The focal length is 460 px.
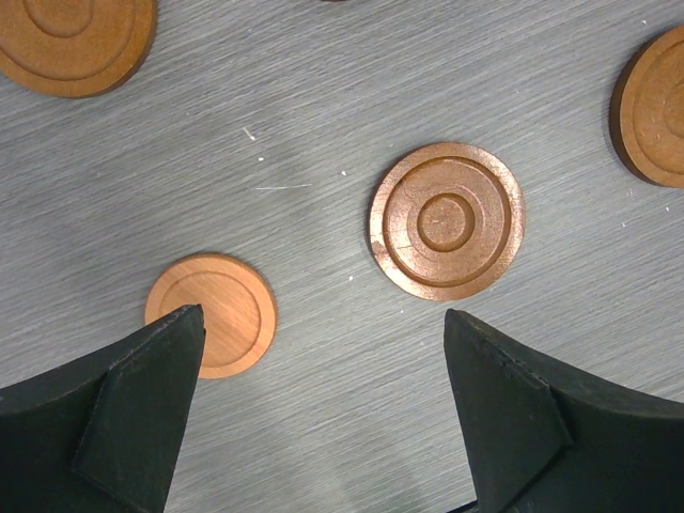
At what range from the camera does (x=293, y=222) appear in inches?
12.43

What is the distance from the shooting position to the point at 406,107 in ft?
1.010

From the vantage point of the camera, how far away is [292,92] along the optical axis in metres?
0.298

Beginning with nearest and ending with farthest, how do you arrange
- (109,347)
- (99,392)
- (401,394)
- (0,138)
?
1. (99,392)
2. (109,347)
3. (0,138)
4. (401,394)

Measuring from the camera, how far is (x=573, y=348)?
359mm

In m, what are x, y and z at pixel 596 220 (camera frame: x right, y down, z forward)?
(0.185, -0.026, 0.339)

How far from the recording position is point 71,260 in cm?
30.4

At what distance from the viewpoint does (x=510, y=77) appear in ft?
1.021

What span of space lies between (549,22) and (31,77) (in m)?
0.329

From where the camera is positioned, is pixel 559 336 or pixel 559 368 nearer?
pixel 559 368

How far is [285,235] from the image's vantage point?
317mm

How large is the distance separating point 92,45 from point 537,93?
0.285 meters

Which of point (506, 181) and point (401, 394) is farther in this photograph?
point (401, 394)

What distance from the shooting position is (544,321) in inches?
13.84

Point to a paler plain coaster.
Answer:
[211, 310]

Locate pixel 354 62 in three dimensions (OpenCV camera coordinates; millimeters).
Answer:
(8, -125, 299)

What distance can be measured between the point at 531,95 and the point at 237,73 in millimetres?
196

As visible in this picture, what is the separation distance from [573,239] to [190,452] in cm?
32.5
